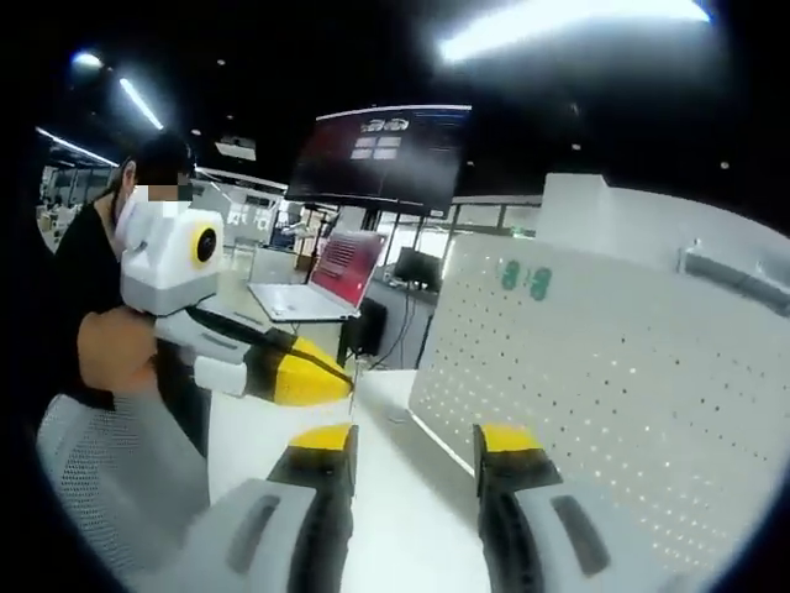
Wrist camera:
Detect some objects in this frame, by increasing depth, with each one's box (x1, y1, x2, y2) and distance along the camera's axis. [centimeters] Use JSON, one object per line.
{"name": "large black monitor", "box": [284, 105, 470, 217], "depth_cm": 63.1}
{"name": "silver laptop", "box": [248, 230, 385, 322], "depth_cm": 80.7}
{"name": "black computer monitor", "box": [393, 247, 441, 292], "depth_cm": 290.3}

